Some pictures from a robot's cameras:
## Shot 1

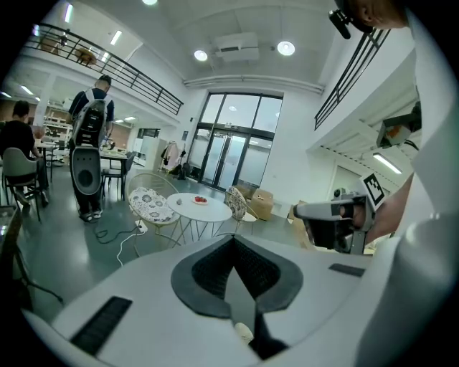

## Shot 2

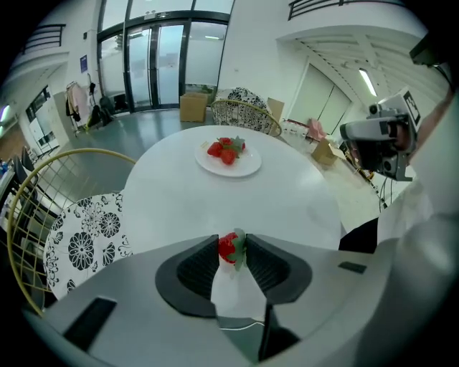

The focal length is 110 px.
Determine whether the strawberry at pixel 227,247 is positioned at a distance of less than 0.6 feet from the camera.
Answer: Yes
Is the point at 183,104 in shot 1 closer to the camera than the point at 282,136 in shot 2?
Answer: No
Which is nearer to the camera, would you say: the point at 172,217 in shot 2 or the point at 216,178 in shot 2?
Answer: The point at 172,217 in shot 2
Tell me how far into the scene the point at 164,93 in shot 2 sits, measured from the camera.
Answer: Approx. 7.1 feet
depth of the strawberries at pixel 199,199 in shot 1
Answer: Approx. 2.8 feet
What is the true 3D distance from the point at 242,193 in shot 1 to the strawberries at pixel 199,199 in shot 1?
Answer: Approx. 7.1 feet
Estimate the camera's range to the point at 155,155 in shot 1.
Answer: Approx. 13.9 feet
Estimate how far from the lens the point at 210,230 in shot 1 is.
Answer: Approx. 5.3 feet
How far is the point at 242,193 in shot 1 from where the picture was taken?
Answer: Approx. 9.6 feet
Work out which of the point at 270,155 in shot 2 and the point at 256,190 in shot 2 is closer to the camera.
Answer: The point at 256,190 in shot 2
